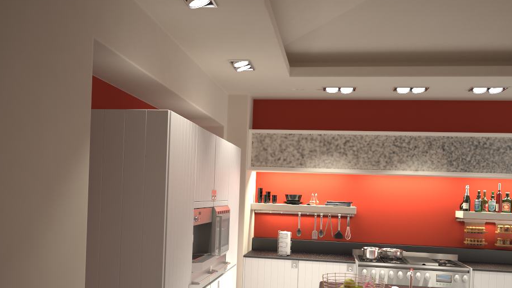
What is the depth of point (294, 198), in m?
6.67
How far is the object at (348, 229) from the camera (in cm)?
671.9
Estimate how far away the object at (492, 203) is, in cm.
633.2
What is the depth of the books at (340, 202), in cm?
659.3
